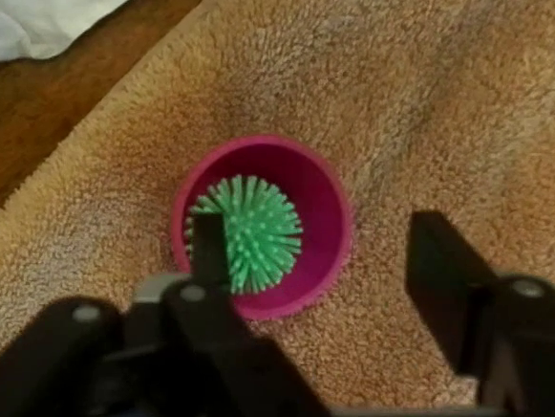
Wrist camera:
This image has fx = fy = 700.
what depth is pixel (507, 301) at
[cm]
12.9 cm
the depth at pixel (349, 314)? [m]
0.273 m
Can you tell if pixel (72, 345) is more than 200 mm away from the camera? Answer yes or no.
No
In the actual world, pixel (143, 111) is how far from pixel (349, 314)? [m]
0.108 m
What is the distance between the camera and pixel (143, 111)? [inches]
9.6 in
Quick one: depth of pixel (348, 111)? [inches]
10.4 in
